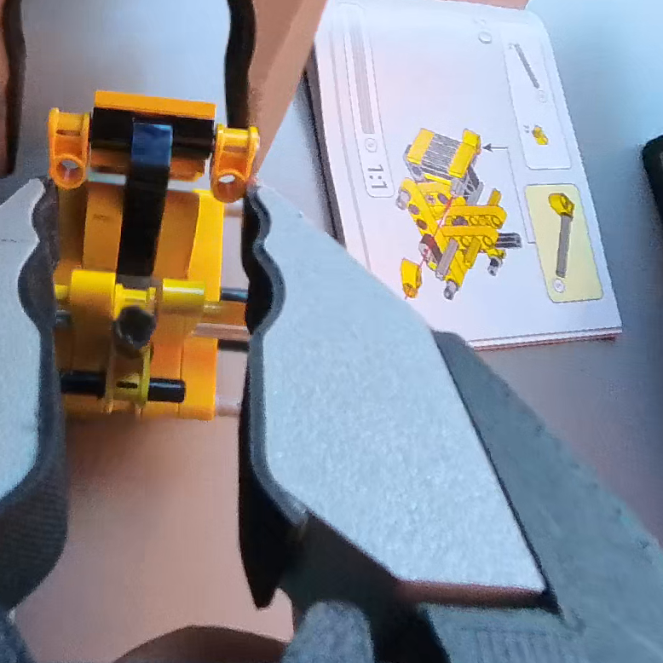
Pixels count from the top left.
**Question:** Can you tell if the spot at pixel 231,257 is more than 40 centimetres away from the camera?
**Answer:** no

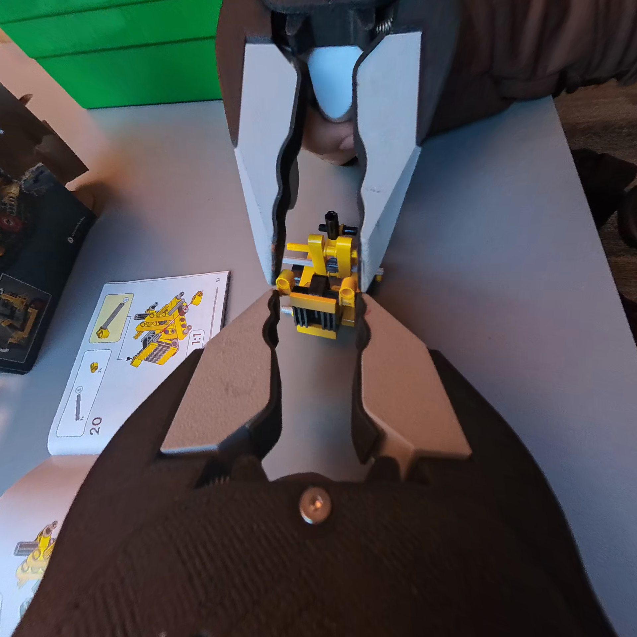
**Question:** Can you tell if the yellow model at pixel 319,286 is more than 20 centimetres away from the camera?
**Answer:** no

